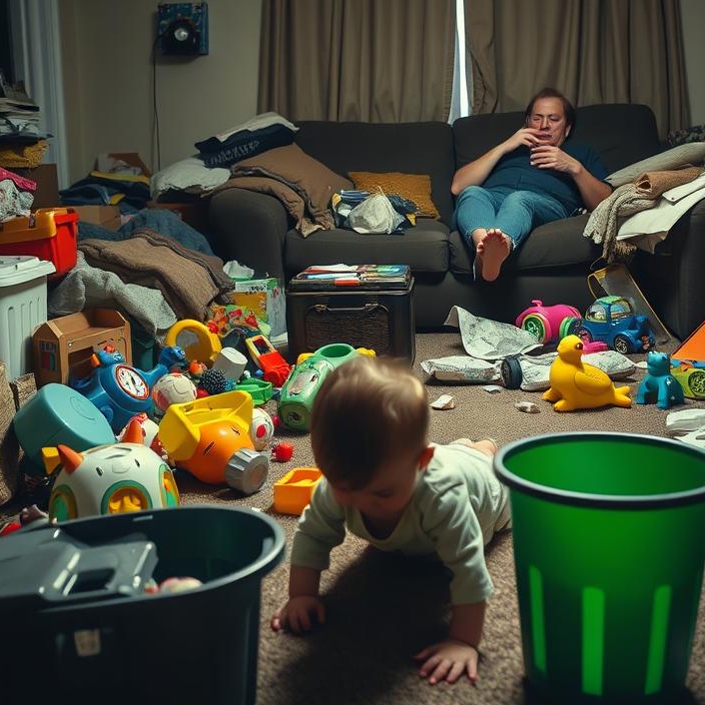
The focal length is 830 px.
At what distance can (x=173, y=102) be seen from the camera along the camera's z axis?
455 centimetres

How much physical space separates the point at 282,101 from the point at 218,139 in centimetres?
67

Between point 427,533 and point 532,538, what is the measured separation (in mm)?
218

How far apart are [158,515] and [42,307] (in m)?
1.35

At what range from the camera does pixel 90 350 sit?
2.25 m

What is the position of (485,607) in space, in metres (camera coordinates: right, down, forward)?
(0.18, 0.34, 1.14)

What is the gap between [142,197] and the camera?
12.3ft

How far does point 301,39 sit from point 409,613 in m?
3.65

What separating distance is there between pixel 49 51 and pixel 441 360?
305cm

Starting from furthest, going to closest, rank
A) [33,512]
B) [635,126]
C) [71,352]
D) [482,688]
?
[635,126] > [71,352] > [33,512] > [482,688]

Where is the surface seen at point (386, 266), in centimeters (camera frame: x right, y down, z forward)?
(13, -32, 301)

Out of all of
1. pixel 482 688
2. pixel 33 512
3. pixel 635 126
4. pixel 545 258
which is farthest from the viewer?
pixel 635 126

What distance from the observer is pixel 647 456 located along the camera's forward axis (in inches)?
42.6

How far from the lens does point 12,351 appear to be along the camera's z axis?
2.07 meters

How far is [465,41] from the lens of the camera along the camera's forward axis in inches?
167

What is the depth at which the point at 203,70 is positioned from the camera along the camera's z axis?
4.49m

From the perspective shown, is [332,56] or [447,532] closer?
[447,532]

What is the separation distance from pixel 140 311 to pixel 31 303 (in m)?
0.40

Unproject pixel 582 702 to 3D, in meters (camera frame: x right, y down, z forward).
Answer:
(0.27, 0.41, 0.98)

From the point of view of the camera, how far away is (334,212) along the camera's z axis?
3.50 metres

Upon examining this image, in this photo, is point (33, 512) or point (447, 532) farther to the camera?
point (33, 512)

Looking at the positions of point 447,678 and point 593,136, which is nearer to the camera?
point 447,678

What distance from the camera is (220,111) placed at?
4.51m
